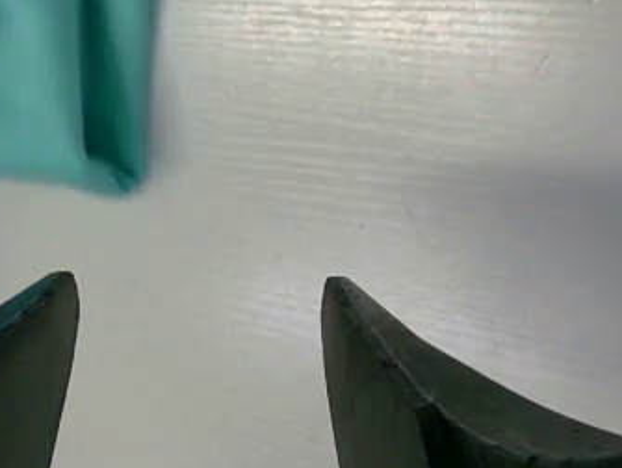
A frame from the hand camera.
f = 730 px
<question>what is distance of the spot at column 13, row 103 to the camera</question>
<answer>Its depth is about 26 cm.</answer>
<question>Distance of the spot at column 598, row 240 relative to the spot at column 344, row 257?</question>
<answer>Straight line: 8 cm.</answer>
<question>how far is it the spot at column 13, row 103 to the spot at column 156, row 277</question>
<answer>approx 9 cm</answer>
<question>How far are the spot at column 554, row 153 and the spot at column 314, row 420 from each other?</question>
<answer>My estimate is 13 cm.</answer>
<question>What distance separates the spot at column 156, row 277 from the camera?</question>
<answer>Close to 30 cm.</answer>
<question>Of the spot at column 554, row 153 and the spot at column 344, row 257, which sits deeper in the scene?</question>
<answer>The spot at column 344, row 257 is more distant.</answer>
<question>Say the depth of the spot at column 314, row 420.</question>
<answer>The spot at column 314, row 420 sits about 28 cm away.</answer>
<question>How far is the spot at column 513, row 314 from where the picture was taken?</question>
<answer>Roughly 24 cm from the viewpoint.</answer>
